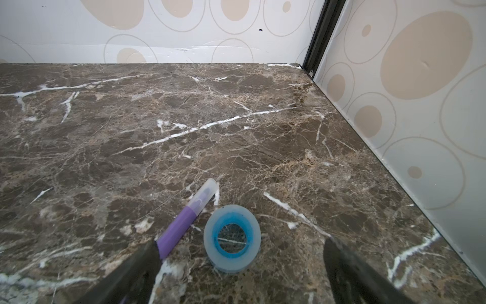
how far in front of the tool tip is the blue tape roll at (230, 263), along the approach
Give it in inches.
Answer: Roughly 0.8 inches ahead of the tips.
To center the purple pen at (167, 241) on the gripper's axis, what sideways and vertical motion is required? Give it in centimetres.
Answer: You'd move 6.4 centimetres left and 4.0 centimetres down.
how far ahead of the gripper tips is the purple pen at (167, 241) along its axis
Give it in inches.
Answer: 1.3 inches.
